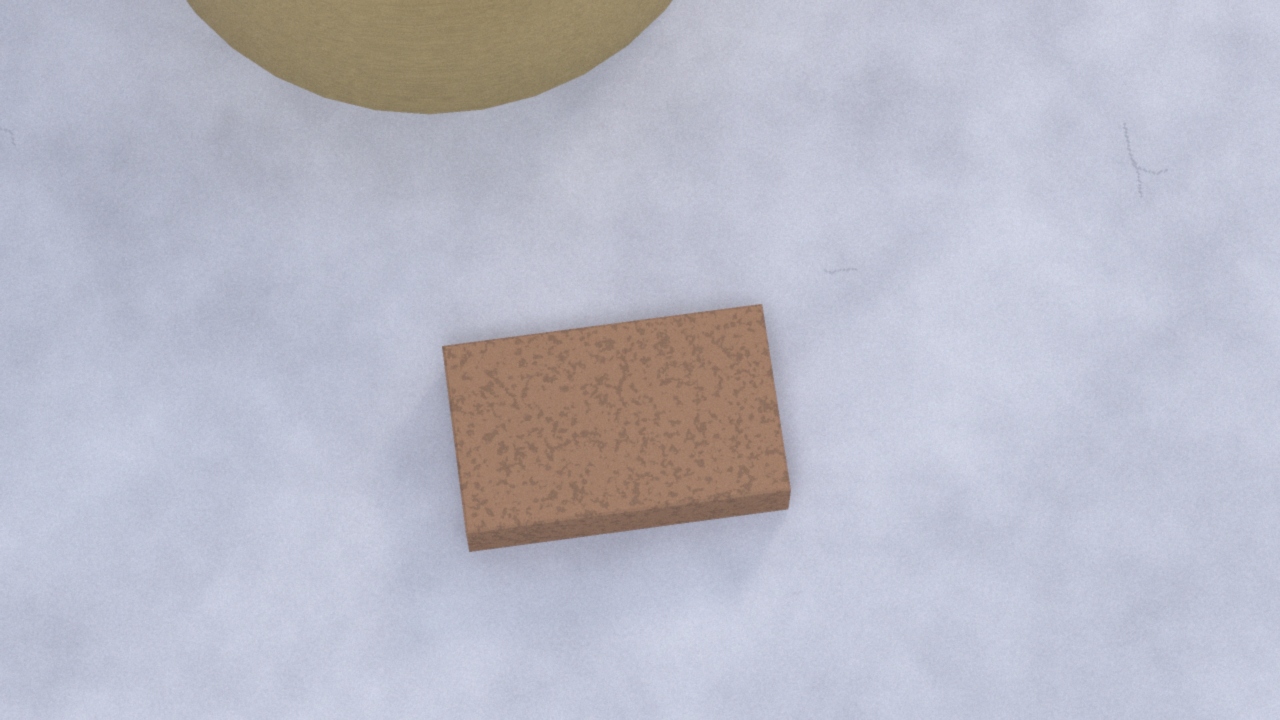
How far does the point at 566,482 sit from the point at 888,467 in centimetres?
10.1

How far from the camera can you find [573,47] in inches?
46.94

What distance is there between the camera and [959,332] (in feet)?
3.921

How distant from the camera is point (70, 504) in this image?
1180 millimetres

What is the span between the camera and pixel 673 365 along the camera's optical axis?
1.167 metres

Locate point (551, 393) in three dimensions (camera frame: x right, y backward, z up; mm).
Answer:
(-27, -1165, -10)

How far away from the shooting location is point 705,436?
1.161 meters

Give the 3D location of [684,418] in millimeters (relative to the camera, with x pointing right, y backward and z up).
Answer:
(13, -1162, -18)

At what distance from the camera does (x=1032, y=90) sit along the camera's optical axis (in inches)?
47.97

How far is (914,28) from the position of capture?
1225 mm

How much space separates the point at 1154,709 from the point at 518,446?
206 millimetres

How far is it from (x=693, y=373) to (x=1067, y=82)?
0.520ft

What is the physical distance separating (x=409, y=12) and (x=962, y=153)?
19.1cm

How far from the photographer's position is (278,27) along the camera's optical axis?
1.170m

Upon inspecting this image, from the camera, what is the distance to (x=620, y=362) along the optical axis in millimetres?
1167

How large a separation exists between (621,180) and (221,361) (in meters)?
0.136

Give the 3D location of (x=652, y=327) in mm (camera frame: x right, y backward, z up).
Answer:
(4, -1171, 10)

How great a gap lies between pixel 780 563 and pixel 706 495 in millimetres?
36
